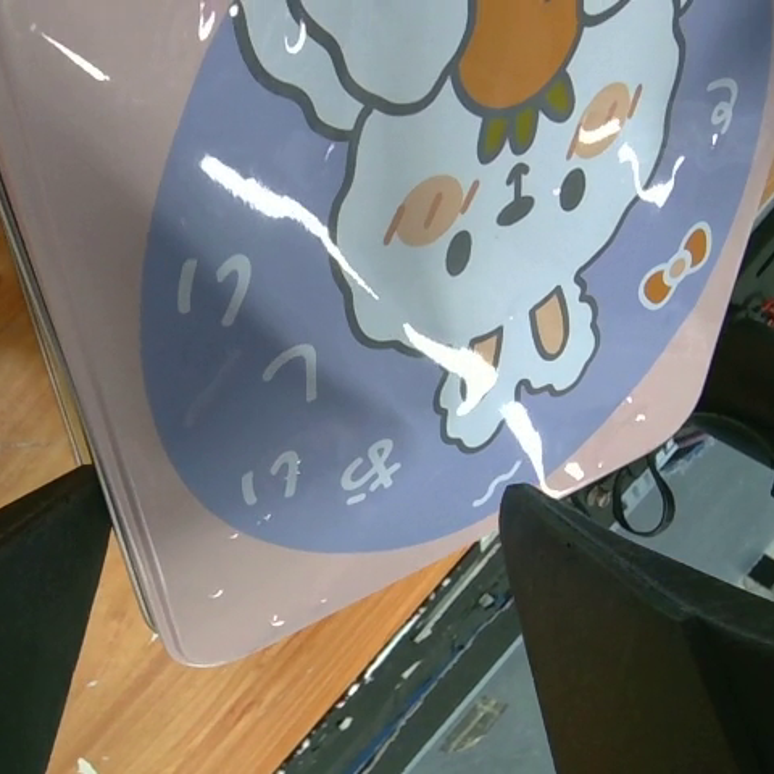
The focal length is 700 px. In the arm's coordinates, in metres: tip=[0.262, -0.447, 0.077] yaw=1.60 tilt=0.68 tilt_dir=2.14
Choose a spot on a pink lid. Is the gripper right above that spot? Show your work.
Pink lid: pixel (386, 242)
Spot straight below the gripper: (300, 479)
Offset right in the picture: about 0.014 m
Offset up in the picture: about 0.051 m
Picture right, in the arm's axes = (cos(yaw), sin(yaw)) = (cos(1.60), sin(1.60)) = (-0.029, 1.000)
Picture up, in the arm's axes = (-sin(yaw), cos(yaw)) = (-1.000, -0.029)
Move = offset right * picture right + offset up * picture up = 0.014 * (-0.029, 1.000) + 0.051 * (-1.000, -0.029) = (-0.051, 0.013) m
Target = tip + move = (0.262, -0.447) + (-0.051, 0.013) = (0.211, -0.434) m
Distance to move = sqrt((-0.051)^2 + 0.013^2) = 0.053 m
Lined up (within 0.02 m)? 0.053 >= 0.02, so no
